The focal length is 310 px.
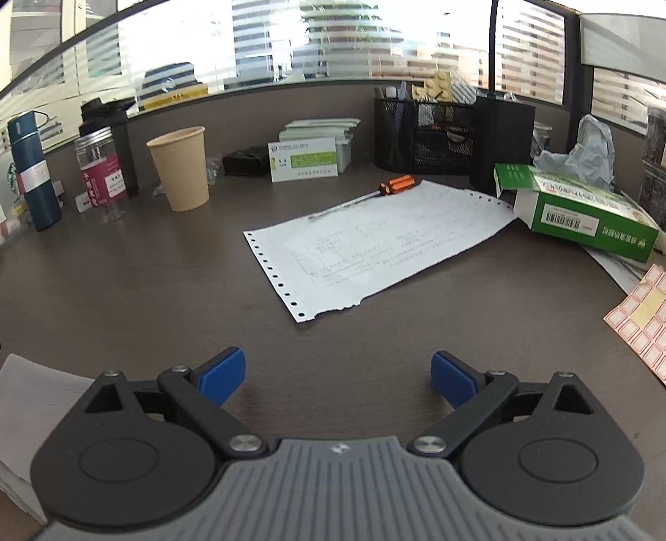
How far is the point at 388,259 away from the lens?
0.236 metres

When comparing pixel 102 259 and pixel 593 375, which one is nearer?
pixel 593 375

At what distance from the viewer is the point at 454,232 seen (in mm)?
257

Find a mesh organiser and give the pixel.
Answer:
[427,135]

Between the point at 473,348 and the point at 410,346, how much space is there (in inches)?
1.46

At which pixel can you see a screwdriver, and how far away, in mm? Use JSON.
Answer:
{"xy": [376, 190], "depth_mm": 361}

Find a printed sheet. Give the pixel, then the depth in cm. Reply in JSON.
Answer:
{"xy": [376, 245], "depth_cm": 25.3}

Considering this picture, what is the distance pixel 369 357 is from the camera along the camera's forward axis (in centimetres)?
16.6

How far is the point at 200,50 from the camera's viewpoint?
0.384m

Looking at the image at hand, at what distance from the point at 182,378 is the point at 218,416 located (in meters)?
0.024

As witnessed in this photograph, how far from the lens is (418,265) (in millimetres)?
226

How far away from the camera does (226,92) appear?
423 millimetres

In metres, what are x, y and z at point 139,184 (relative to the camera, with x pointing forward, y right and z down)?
(0.482, -0.355, -0.159)

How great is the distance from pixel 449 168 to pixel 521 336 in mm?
307

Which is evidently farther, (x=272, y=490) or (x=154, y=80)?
(x=154, y=80)

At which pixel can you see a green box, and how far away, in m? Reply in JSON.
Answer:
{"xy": [581, 207], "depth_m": 0.215}

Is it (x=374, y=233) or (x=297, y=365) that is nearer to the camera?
(x=297, y=365)

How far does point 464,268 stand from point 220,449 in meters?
0.214

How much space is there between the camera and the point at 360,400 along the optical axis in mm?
143

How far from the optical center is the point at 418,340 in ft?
0.566

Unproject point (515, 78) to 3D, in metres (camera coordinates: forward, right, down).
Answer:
(0.410, 0.321, -0.342)
